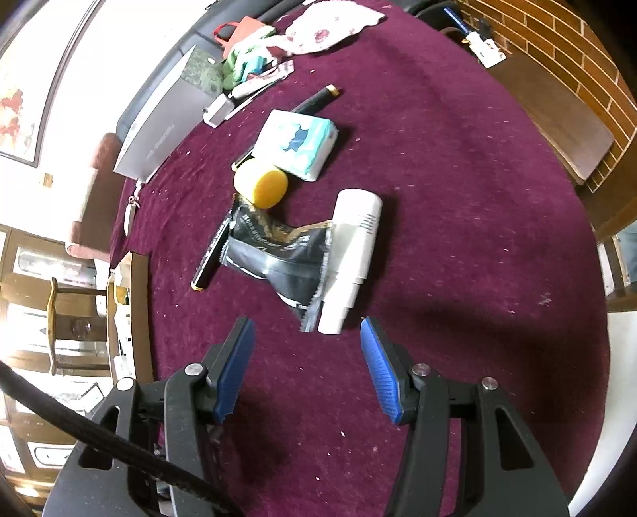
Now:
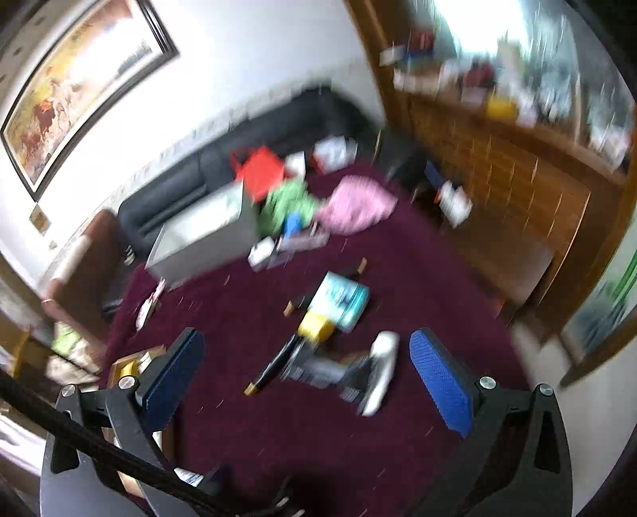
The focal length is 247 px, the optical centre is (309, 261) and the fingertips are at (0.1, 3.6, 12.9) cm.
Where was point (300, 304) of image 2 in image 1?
[245, 155]
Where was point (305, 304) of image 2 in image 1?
[248, 156]
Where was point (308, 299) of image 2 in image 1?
[251, 149]
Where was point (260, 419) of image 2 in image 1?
[207, 325]
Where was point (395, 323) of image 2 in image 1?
[378, 163]
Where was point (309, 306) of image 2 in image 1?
[249, 159]
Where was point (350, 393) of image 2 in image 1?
[288, 294]
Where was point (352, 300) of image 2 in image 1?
[305, 141]
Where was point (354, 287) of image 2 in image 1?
[308, 123]
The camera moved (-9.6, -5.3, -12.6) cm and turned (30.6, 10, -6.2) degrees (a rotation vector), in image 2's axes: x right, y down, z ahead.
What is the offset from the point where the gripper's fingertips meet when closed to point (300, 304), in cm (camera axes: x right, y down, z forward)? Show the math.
Same point in image 1: (245, 155)
Lens distortion: small
Without the rotation = (245, 155) rotated by (-30.6, -10, 6.2) degrees = (208, 283)
Parallax in x = 208 - 300 = -92 px
Pixels from centre = 208 - 309 = -101 px
Depth = (focal length * move right - pixels from centre * move ahead) / parallax = (247 * (-9.6) - (-101) * (-12.6)) / (-92) = (-2371.2 - 1272.6) / (-92) = -3643.8 / (-92) = 39.6 cm
Right of the camera = (x - centre x) * depth / focal length = (300 - 309) * 39.6 / 247 = -1.4 cm
Down from the camera = (y - centre y) * depth / focal length = (304 - 261) * 39.6 / 247 = 6.9 cm
From the fingertips = (right, down, depth) - fingertips = (-1.4, 6.9, 39.6) - (0.1, 3.6, 12.9) = (-1.5, 3.3, 26.7) cm
Is that point where the fingertips would close? no
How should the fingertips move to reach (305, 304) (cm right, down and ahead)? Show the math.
Same point in image 1: (248, 156)
Lens distortion: small
Without the rotation = (248, 156) rotated by (-30.6, -10, 6.2) degrees = (211, 284)
Parallax in x = 211 - 305 = -94 px
Pixels from centre = 211 - 309 = -98 px
Depth = (focal length * move right - pixels from centre * move ahead) / parallax = (247 * (-9.6) - (-98) * (-12.6)) / (-94) = (-2371.2 - 1234.8) / (-94) = -3606 / (-94) = 38.4 cm
Right of the camera = (x - centre x) * depth / focal length = (305 - 309) * 38.4 / 247 = -0.6 cm
Down from the camera = (y - centre y) * depth / focal length = (304 - 261) * 38.4 / 247 = 6.7 cm
From the fingertips = (right, down, depth) - fingertips = (-0.6, 6.7, 38.4) - (0.1, 3.6, 12.9) = (-0.7, 3.1, 25.5) cm
Is that point where the fingertips would close? no
